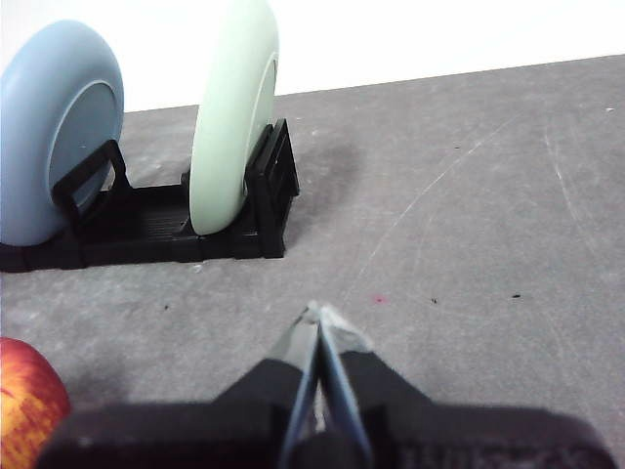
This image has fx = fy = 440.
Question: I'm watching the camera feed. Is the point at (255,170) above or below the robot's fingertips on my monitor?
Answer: Above.

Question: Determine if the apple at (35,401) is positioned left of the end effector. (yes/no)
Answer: Yes.

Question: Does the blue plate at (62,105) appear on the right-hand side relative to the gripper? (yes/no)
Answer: No.

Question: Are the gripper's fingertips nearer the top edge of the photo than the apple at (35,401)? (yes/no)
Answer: Yes.

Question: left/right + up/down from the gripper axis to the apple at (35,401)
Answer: 138 mm left, then 81 mm down.

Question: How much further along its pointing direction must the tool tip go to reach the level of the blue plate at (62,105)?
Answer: 224 mm.

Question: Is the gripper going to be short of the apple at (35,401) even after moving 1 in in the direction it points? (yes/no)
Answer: Yes.

